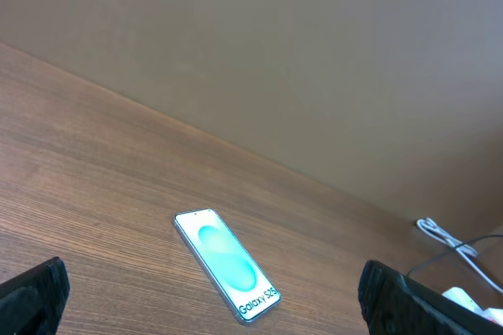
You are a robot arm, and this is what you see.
> How far in the gripper's pointing direction does the phone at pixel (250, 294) lie beyond the fingertips?
A. 0.054 m
B. 0.093 m
C. 0.031 m
D. 0.161 m
D.
> Say the move that gets the fingers lined up with the phone.
A. left: 0.034 m, up: 0.194 m
B. right: 0.034 m, down: 0.194 m
C. left: 0.034 m, down: 0.194 m
D. right: 0.034 m, up: 0.194 m
B.
